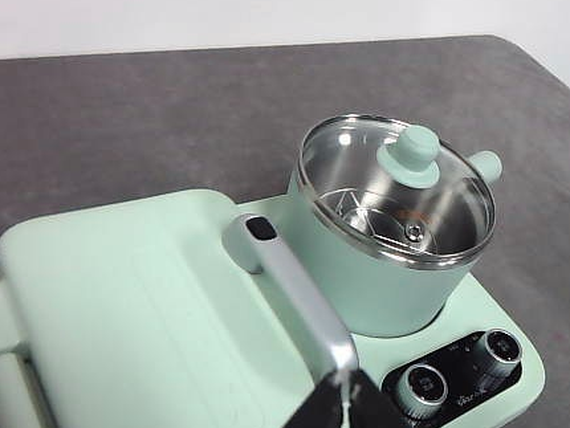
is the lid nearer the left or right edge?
Right.
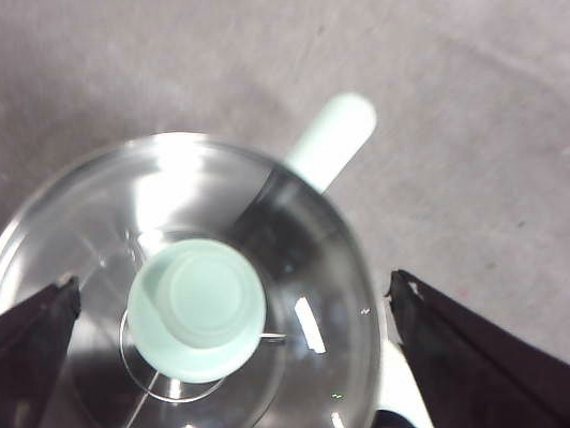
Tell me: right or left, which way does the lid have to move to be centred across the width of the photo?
Right.
